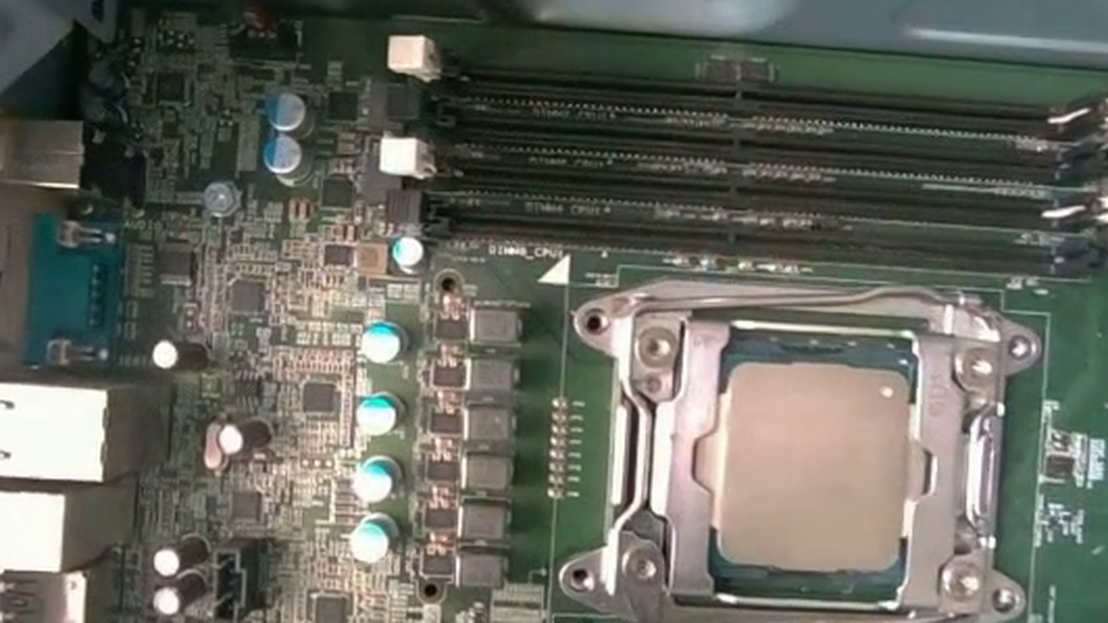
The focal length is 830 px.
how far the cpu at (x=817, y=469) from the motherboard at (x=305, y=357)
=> ~11.4 cm
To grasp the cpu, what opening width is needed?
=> About 4.5 cm across.
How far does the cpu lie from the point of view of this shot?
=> Around 17.6 cm.
